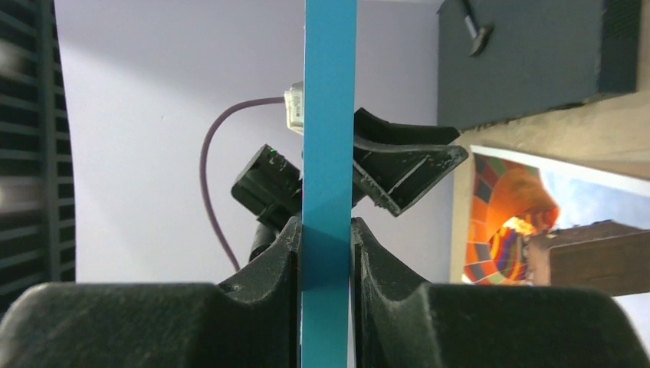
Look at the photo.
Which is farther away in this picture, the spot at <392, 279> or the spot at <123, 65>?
spot at <123, 65>
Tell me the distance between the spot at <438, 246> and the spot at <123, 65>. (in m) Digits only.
0.879
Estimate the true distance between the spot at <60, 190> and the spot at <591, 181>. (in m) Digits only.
3.316
